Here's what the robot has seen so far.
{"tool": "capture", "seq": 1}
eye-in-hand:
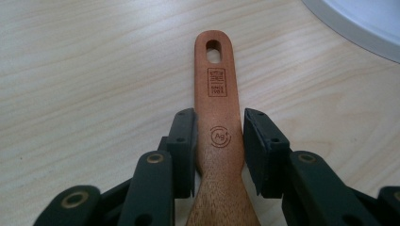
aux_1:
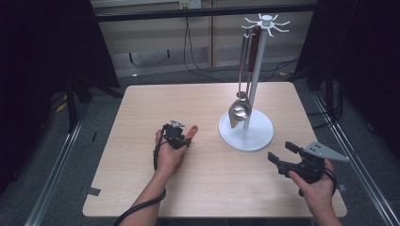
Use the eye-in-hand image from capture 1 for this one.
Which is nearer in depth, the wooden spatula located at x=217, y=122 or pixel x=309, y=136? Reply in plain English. Pretty sure it's the wooden spatula located at x=217, y=122.
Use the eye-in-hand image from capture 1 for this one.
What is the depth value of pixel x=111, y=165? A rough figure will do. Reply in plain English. I'd say 10 cm.
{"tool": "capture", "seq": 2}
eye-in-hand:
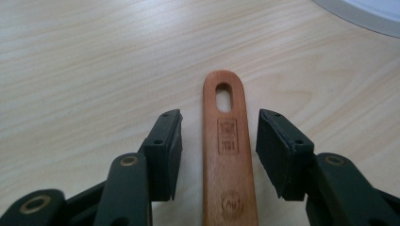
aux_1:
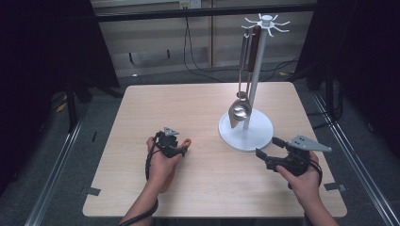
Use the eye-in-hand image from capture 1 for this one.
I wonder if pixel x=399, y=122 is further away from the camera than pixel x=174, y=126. yes
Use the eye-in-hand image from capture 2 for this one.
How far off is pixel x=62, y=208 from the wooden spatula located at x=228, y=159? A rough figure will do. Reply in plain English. I get 7 cm.
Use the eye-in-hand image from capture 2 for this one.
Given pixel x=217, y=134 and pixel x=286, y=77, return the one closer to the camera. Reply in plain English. Pixel x=217, y=134 is nearer the lens.
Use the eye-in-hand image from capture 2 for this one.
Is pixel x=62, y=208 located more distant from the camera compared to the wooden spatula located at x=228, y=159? no
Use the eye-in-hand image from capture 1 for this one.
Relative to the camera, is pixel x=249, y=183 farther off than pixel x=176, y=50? no
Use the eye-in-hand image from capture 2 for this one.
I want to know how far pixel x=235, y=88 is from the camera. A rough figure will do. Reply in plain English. Estimated at 12 cm.
